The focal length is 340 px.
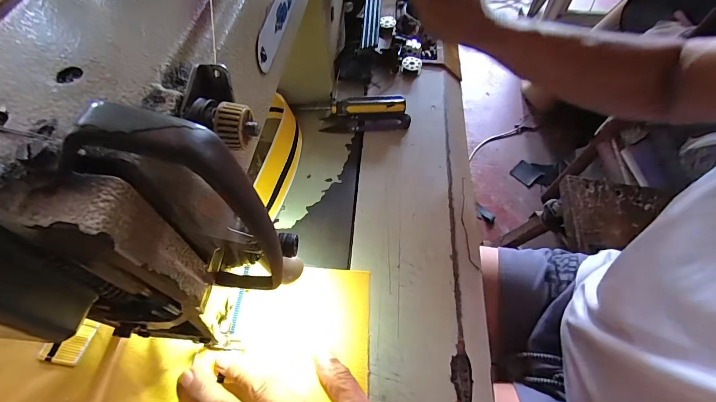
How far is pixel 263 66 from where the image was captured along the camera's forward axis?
17.2cm

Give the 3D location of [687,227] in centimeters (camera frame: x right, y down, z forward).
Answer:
(26.5, 2.1, 28.1)

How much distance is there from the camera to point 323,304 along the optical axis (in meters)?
0.284

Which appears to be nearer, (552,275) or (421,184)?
(421,184)

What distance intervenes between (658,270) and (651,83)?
210 millimetres

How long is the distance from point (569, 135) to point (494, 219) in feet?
1.814

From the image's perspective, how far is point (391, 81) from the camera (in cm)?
43.7

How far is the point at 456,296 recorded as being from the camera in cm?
29.1

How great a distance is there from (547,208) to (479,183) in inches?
19.73

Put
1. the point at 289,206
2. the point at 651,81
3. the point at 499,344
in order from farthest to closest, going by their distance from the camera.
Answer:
the point at 499,344
the point at 651,81
the point at 289,206

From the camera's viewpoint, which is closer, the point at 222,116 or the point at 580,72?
the point at 222,116

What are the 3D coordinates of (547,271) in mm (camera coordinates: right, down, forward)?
(250, 94, 458)

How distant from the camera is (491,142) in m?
1.416

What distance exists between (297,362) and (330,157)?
20.5 cm

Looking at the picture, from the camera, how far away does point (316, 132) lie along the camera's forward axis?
1.271ft

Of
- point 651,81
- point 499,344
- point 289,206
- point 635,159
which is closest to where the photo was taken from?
point 289,206

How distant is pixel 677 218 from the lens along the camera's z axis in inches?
11.45

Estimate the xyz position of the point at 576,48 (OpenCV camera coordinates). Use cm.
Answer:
(22.7, -15.9, 36.0)

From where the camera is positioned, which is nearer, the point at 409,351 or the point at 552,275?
the point at 409,351

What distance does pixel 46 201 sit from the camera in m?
0.079

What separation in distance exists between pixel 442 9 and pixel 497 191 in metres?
1.060

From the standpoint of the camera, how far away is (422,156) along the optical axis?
37.2 centimetres
